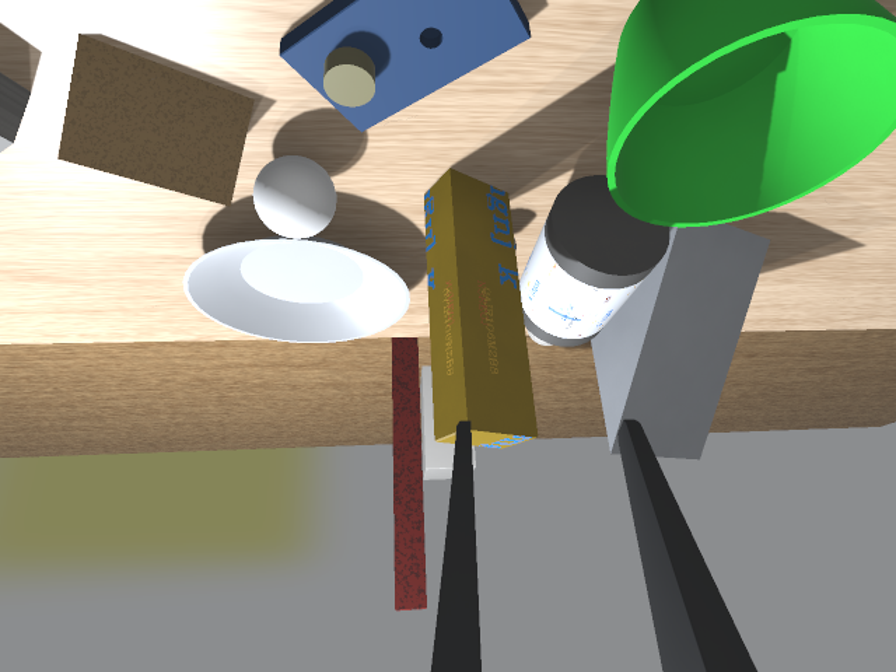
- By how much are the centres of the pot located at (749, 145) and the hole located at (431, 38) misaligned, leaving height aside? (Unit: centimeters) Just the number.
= 12.1
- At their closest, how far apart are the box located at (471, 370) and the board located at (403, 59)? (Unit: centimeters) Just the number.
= 5.5
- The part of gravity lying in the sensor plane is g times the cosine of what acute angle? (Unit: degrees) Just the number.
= 24
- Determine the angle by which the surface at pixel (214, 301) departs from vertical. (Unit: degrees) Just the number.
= 54
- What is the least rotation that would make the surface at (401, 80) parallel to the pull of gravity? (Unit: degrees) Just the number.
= 90
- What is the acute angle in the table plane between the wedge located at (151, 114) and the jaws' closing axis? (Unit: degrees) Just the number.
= 32
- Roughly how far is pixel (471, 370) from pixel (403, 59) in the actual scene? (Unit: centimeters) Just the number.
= 13.9
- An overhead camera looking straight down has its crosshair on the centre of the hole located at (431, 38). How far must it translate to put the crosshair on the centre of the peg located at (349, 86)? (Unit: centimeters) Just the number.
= 3.7
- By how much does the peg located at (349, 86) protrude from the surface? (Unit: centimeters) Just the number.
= 1.0
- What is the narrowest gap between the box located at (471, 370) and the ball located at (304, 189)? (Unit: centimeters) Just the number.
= 5.2
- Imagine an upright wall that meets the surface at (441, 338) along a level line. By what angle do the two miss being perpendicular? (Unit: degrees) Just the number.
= 90
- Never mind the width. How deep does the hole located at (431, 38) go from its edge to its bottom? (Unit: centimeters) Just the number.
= 0.6
